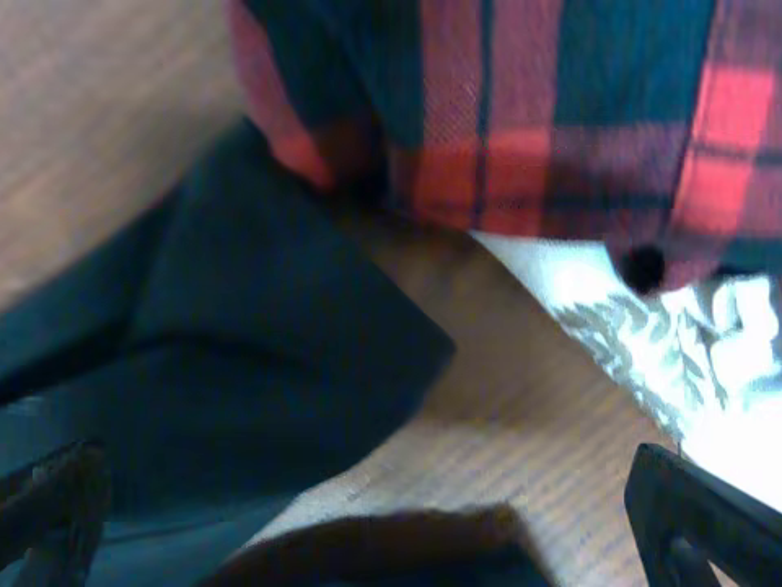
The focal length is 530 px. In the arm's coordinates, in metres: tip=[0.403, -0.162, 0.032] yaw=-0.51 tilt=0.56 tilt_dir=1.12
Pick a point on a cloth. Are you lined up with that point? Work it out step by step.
Cloth: at (662, 127)
Spot straight below the gripper: (372, 450)
Offset right in the image ~ 0.053 m
Offset up in the image ~ 0.064 m
Image right, in the arm's axes = (cos(yaw), sin(yaw)) = (cos(-0.51), sin(-0.51)) = (0.873, -0.488)
Image up, in the arm's axes = (-sin(yaw), cos(yaw)) = (0.488, 0.873)
Move = offset right * image right + offset up * image up = 0.053 * (0.873, -0.488) + 0.064 * (0.488, 0.873) = (0.078, 0.030) m
Goal = tip + move = (0.403, -0.162) + (0.078, 0.030) = (0.481, -0.132) m
Distance to move = sqrt(0.078**2 + 0.030**2) = 0.084 m
Lined up (within 0.02 m)? 0.084 >= 0.02, so no
